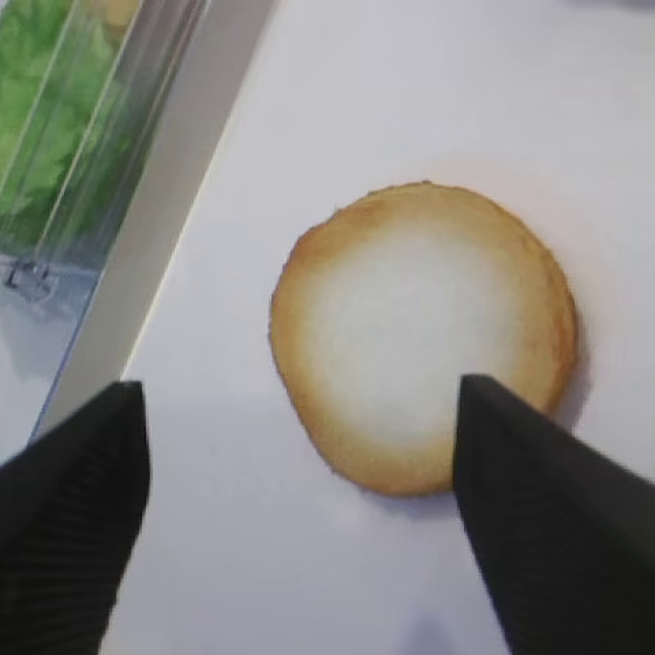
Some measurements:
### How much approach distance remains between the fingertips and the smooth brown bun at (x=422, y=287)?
Still 7 centimetres.

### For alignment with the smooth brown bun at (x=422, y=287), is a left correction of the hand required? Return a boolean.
false

